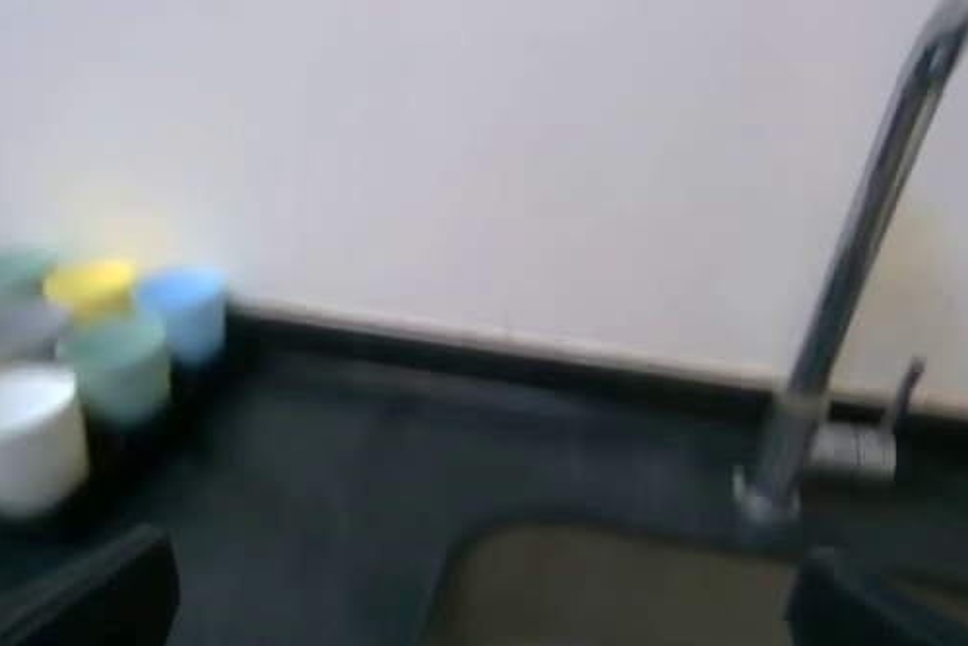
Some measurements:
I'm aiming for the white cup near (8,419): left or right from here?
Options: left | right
left
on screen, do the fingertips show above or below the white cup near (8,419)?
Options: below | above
below
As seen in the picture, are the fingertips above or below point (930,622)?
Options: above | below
above
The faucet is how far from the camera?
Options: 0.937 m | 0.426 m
0.426 m
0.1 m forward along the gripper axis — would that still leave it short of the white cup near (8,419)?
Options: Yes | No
Yes
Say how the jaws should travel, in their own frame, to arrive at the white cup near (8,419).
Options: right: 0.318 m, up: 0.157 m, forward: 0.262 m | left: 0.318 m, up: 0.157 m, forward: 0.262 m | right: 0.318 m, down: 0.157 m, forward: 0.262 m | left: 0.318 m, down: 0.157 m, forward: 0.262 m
left: 0.318 m, down: 0.157 m, forward: 0.262 m
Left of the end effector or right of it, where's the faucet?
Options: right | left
right
